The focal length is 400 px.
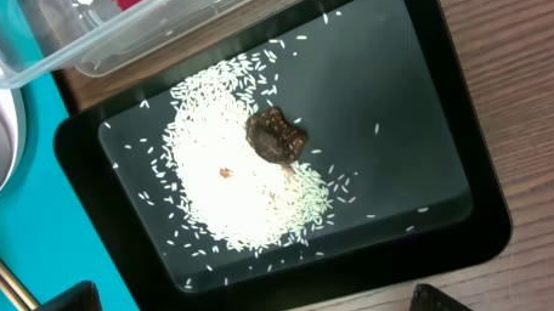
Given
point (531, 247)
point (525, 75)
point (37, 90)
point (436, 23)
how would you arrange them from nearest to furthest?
point (436, 23) < point (525, 75) < point (531, 247) < point (37, 90)

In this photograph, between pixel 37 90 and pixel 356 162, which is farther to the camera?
pixel 37 90

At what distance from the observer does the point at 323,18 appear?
258 millimetres

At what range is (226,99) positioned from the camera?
11.19 inches

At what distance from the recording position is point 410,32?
253 millimetres

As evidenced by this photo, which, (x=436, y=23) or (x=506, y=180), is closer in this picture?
(x=436, y=23)

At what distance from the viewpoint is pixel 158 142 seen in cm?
30.4

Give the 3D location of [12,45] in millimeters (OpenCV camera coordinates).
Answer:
(-157, -65, 224)

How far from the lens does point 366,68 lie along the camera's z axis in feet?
0.864

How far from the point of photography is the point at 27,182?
339mm

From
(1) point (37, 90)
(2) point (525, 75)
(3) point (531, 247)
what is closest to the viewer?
(2) point (525, 75)

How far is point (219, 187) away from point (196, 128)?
0.049m

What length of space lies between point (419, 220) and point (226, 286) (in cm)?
16.4

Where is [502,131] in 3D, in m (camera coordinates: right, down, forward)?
(0.145, -0.015, 0.262)

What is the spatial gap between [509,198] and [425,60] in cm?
11.0

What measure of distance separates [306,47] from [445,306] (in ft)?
0.694

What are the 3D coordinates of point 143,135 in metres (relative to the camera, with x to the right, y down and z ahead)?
(-0.105, -0.016, 0.305)

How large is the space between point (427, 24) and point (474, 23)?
0.103 ft

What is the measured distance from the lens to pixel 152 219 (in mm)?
326

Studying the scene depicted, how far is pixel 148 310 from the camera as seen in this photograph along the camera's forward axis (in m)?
0.310

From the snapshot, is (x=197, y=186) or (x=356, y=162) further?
(x=197, y=186)

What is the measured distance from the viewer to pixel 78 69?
29.0cm

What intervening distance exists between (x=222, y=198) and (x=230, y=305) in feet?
0.288
